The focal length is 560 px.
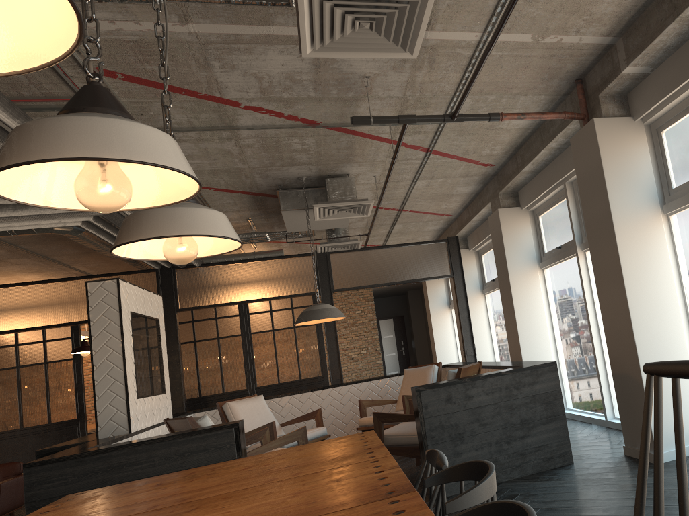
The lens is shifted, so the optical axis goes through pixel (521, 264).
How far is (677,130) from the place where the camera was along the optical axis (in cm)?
433

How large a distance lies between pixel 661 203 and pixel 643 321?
986 mm

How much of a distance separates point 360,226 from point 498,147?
3443mm

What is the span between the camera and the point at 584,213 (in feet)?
15.5

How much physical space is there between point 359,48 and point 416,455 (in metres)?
3.28

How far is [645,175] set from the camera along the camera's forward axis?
4475 millimetres

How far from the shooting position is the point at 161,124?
13.9 feet

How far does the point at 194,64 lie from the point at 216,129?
103cm

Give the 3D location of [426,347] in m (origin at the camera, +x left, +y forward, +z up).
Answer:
(2.51, 14.73, -2.20)

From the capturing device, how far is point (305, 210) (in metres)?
6.34

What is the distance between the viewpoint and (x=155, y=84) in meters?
3.68

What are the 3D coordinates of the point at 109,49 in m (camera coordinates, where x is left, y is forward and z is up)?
(2.38, 3.22, 1.23)

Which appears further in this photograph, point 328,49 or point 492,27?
point 492,27

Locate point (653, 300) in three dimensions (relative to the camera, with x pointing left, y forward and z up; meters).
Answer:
(-1.01, 4.30, -0.29)

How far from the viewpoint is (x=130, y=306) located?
4916 millimetres

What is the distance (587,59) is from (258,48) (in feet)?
7.64

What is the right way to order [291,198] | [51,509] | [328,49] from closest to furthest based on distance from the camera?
[51,509], [328,49], [291,198]

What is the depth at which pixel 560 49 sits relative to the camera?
13.5 feet

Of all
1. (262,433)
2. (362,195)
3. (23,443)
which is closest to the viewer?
(262,433)

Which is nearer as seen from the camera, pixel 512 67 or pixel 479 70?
pixel 479 70

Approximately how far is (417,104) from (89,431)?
801 centimetres

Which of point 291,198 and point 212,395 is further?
point 212,395

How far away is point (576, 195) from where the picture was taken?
6.01m
